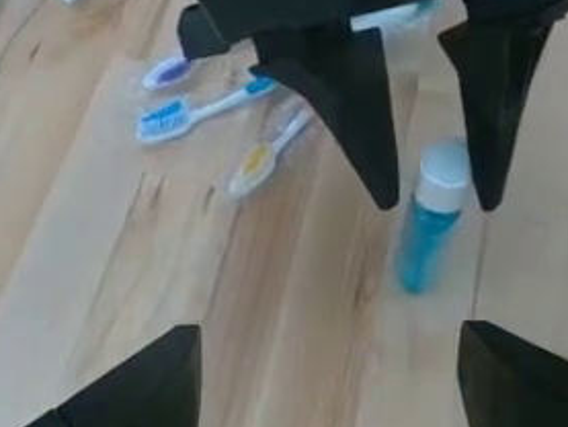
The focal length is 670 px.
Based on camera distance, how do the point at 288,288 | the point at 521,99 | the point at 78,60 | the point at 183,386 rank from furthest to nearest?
the point at 78,60 → the point at 288,288 → the point at 521,99 → the point at 183,386

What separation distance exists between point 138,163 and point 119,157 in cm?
1.1

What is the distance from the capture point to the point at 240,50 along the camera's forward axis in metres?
0.383

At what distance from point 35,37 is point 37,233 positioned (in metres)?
0.129

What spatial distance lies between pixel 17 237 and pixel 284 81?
16.5 centimetres

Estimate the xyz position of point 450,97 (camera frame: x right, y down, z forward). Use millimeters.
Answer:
(93, -65, 372)

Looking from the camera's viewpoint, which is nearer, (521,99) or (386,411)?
(521,99)

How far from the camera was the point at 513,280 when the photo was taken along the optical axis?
1.053ft

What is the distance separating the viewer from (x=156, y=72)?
0.363m

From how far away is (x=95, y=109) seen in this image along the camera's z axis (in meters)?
0.365

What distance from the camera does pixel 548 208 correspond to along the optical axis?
339 millimetres

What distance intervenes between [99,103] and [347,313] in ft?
0.586

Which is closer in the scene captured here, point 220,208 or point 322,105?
point 322,105

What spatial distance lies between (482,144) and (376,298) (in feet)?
0.356

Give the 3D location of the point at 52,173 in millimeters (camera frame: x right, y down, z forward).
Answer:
(-121, -21, 346)

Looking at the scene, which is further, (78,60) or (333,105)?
(78,60)

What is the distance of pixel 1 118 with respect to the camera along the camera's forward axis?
36.2 cm

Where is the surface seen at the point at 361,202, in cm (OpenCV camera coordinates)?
(4.0, -0.6, 34.0)

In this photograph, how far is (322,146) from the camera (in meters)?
0.355

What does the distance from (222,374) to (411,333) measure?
0.089 metres

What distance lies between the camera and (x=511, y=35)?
0.692 feet

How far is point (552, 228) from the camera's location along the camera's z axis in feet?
1.097

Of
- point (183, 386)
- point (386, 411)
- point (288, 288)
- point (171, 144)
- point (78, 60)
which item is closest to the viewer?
point (183, 386)
